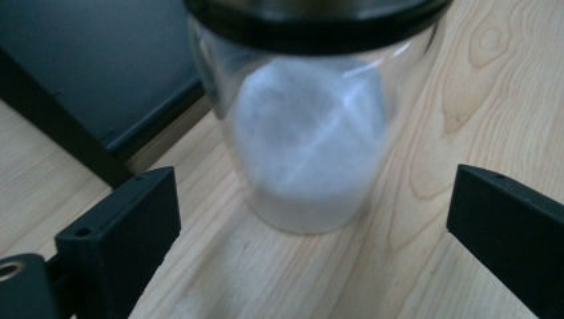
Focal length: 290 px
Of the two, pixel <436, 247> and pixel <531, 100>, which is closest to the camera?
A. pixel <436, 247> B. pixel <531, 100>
A. pixel <436, 247>

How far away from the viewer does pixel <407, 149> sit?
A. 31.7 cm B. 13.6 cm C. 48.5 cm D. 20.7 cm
B. 13.6 cm

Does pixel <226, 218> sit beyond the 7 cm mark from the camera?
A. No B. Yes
B. Yes

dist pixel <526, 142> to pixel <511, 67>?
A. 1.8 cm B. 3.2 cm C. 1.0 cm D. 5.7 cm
D. 5.7 cm

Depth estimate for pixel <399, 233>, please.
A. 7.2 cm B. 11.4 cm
B. 11.4 cm

